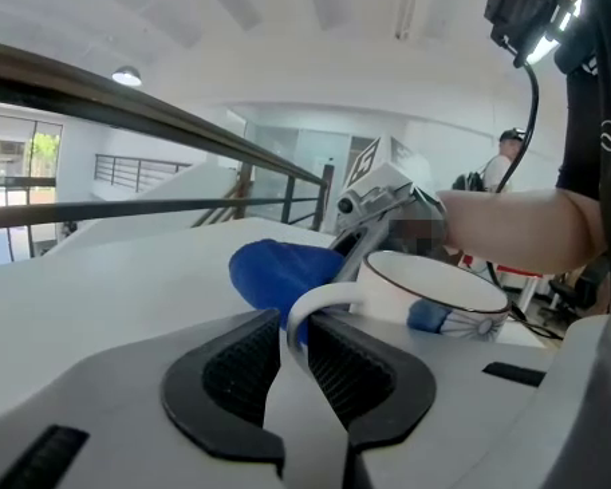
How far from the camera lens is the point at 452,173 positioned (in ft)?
8.71

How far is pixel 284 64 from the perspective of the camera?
2.68 meters

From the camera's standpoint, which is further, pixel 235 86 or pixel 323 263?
pixel 235 86

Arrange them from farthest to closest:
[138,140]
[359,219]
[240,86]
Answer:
[138,140] > [240,86] > [359,219]

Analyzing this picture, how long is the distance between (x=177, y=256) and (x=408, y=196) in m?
0.32

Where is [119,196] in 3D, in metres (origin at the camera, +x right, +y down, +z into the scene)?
(-5.542, -1.257, 4.573)

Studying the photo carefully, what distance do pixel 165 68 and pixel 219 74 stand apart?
1910 mm

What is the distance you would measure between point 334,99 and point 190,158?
318.1 cm

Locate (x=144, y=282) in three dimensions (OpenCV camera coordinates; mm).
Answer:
(-187, 50, 199)

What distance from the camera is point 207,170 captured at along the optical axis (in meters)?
2.52

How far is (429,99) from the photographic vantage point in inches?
91.82

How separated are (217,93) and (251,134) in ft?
6.47

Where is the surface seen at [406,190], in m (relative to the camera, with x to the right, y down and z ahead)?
(0.094, -0.047, 0.174)

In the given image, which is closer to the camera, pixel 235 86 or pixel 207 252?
pixel 207 252

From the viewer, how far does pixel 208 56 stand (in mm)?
2887

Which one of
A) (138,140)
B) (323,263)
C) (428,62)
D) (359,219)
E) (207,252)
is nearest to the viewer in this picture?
(323,263)

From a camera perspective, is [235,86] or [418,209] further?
[235,86]

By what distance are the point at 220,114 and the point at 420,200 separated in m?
4.93

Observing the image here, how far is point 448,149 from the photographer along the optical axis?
2.59 metres

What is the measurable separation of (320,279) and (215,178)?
10.067 ft

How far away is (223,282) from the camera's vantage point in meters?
0.26

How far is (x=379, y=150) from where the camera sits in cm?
18.7

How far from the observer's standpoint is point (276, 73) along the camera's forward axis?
9.013 ft
